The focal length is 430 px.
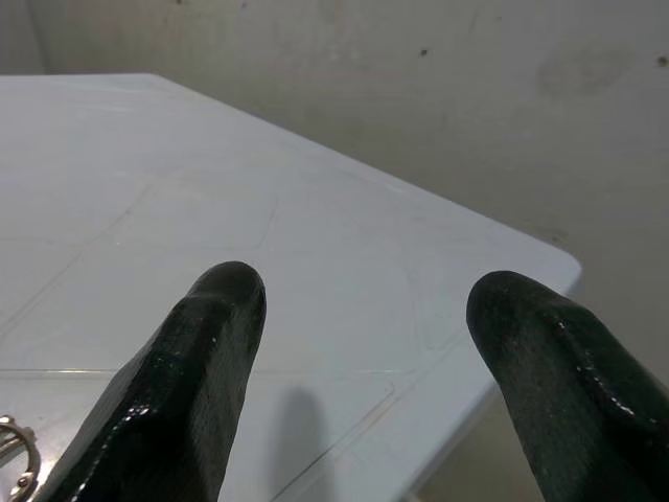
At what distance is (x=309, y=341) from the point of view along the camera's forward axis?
0.804 feet

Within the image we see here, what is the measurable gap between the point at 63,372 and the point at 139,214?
17.0 cm

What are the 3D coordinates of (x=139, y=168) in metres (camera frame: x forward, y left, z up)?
(0.430, 0.199, 0.083)

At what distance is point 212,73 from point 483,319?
0.886m

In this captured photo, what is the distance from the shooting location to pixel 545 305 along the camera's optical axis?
79 millimetres

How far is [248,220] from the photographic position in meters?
0.361

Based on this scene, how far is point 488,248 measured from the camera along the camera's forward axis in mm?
365

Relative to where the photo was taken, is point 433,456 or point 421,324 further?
point 421,324

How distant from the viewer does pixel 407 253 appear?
0.343m

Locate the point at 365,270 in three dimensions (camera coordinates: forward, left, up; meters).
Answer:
(0.315, -0.021, -0.014)

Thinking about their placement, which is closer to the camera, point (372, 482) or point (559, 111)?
point (372, 482)

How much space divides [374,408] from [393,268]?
0.430ft

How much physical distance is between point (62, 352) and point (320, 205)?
0.240 m

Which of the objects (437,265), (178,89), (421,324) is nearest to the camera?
(421,324)

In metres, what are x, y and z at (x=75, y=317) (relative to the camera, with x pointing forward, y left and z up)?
(0.241, 0.148, -0.037)

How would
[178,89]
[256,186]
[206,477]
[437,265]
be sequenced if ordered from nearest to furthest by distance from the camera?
[206,477], [437,265], [256,186], [178,89]

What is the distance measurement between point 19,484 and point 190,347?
0.154 meters

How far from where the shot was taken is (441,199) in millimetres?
440

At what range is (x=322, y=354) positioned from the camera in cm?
23.7

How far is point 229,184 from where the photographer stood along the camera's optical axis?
0.417 meters

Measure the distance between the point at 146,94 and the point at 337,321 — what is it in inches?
28.05

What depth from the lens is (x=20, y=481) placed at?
16.1 cm

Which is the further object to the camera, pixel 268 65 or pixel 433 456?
pixel 268 65
